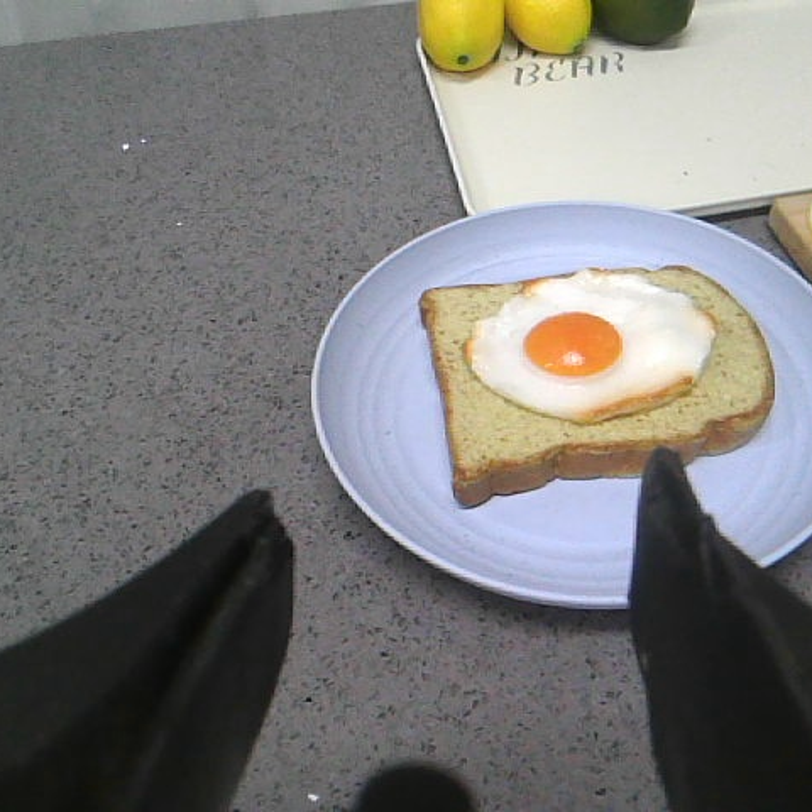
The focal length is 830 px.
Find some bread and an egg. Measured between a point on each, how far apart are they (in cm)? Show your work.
Bread: at (508, 449), depth ≈ 32.4 cm
Egg: at (596, 345), depth ≈ 34.3 cm
Difference in the image plane ≈ 5.5 cm
Depth difference = 34.3 − 32.4 = 1.9 cm
Distance = √(difference in the image plane² + depth difference²) = √(5.5² + 1.9²) = 5.8 cm
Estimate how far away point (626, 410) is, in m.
0.33
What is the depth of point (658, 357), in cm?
34.0
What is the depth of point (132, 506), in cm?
34.2
